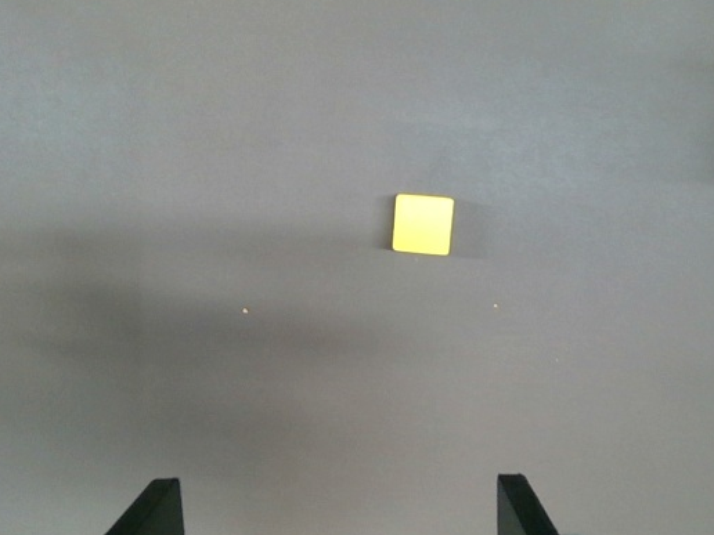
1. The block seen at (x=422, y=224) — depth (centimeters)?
about 46.5 centimeters
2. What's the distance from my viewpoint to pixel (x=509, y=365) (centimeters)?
about 52.0 centimeters
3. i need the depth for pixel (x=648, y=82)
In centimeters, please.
about 47.2 centimeters
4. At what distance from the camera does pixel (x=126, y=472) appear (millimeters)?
about 580 millimeters
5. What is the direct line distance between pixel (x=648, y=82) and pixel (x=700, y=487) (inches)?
about 15.7 inches
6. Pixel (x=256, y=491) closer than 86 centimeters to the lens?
yes
